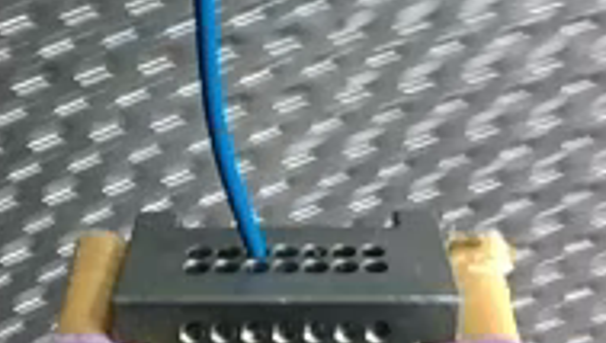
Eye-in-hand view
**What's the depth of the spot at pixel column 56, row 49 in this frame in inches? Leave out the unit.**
11.7

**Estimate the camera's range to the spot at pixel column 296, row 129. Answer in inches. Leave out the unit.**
12.3

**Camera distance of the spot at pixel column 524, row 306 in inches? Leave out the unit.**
13.7

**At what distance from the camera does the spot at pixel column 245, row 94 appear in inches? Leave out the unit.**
12.0

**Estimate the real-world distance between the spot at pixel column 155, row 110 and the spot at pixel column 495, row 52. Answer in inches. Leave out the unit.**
4.3

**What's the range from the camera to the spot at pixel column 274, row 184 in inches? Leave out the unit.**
12.6

